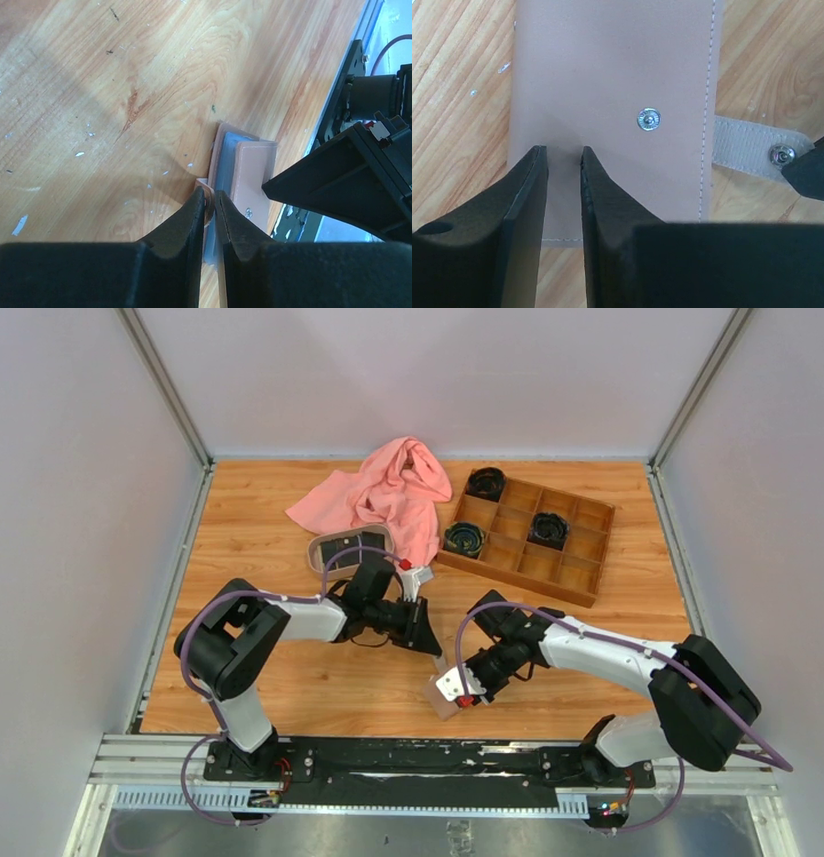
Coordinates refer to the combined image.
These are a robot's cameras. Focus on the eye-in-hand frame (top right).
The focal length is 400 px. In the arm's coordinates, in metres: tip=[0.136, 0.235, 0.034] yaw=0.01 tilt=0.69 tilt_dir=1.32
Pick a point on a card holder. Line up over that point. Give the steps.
Card holder: at (613, 69)
Going straight down, the gripper lands at: (559, 152)
Error right in the image: about 0.021 m
Error up in the image: about 0.031 m
Image right, in the arm's axes = (cos(yaw), sin(yaw)) = (cos(0.01), sin(0.01)) = (1.000, 0.010)
Image up, in the arm's axes = (-sin(yaw), cos(yaw)) = (-0.010, 1.000)
Move = error right * image right + error up * image up = 0.021 * (1.000, 0.010) + 0.031 * (-0.010, 1.000) = (0.021, 0.031) m
Goal = tip + move = (0.136, 0.235) + (0.021, 0.031) = (0.157, 0.266) m
Distance to move = sqrt(0.021^2 + 0.031^2) = 0.037 m
Lined up before moving (within 0.02 m)? 0.037 >= 0.02, so no
